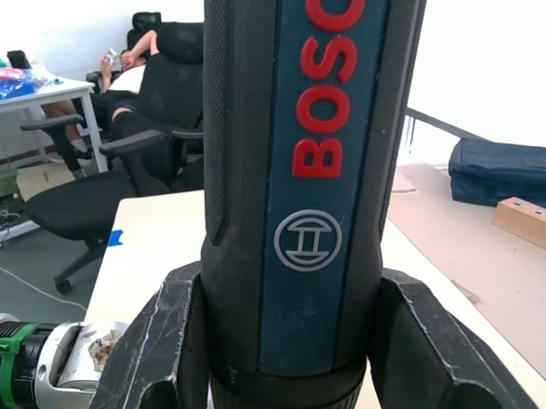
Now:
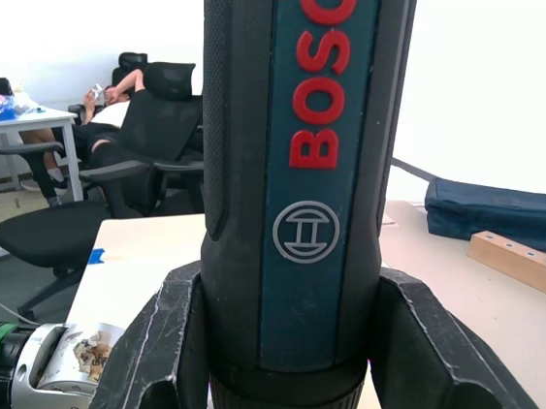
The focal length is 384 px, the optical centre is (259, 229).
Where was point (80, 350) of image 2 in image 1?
[95, 349]
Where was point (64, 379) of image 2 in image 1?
[81, 378]
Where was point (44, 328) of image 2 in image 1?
[61, 327]
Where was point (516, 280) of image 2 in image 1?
[544, 250]
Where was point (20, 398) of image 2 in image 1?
[43, 396]
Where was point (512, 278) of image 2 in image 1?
[540, 248]
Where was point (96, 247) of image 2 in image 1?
[115, 228]
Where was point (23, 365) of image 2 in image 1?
[43, 366]
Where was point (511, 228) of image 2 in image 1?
[542, 192]
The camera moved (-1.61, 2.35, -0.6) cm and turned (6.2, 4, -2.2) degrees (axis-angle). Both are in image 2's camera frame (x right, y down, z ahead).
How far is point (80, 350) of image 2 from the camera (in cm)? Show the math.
Match in image 1: (95, 349)
Lens distortion: small
Corrected for the turn = (95, 349) rotated by (-6.2, -4, 2.2) degrees = (49, 394)
Disparity in y = 394 − 350 = 44 px
Pixels from centre = 394 − 229 = 165 px
Depth = (focal length × move down − pixels from centre × move ahead) ÷ disparity = (384 × 2.35 − 165 × (-0.6)) ÷ 44 = (902.4 − (-99)) ÷ 44 = 1001.4 ÷ 44 = 22.8 cm
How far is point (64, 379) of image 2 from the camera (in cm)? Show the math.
Match in image 1: (81, 378)
Lens distortion: small
Corrected for the turn = (81, 378) rotated by (-6.2, -4, 2.2) degrees = (30, 427)
Disparity in y = 427 − 379 = 48 px
Pixels from centre = 427 − 229 = 198 px
Depth = (focal length × move down − pixels from centre × move ahead) ÷ disparity = (384 × 2.35 − 198 × (-0.6)) ÷ 48 = (902.4 − (-118.8)) ÷ 48 = 1021.2 ÷ 48 = 21.3 cm
